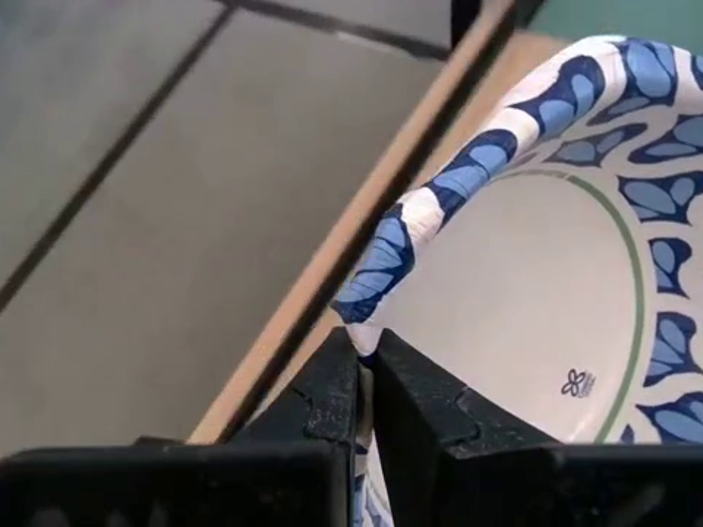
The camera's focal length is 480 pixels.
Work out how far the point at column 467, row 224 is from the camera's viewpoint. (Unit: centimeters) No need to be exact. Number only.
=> 13
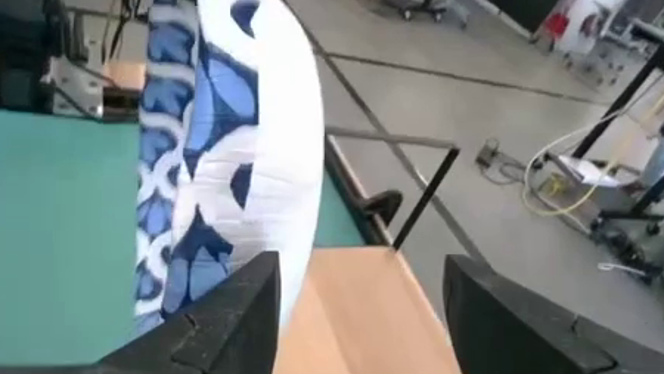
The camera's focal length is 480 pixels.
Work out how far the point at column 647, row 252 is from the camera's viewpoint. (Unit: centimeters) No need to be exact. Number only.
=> 310
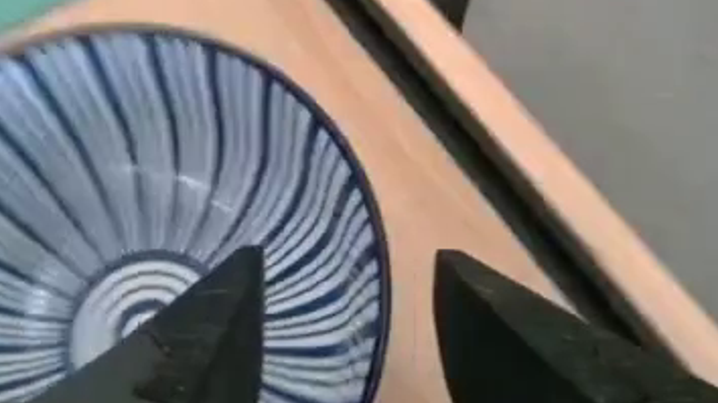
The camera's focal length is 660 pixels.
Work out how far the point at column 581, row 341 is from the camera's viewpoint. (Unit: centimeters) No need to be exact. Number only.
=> 8
